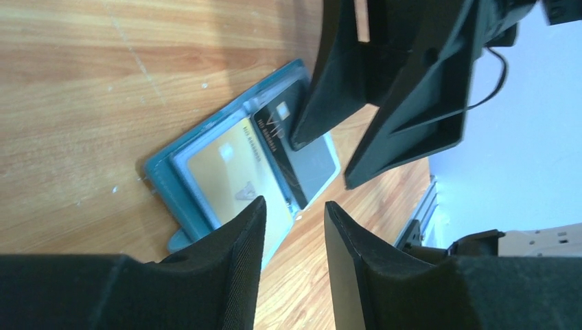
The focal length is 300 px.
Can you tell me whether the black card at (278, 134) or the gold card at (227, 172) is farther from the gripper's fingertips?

the black card

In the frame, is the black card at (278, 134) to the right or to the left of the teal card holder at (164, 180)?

right

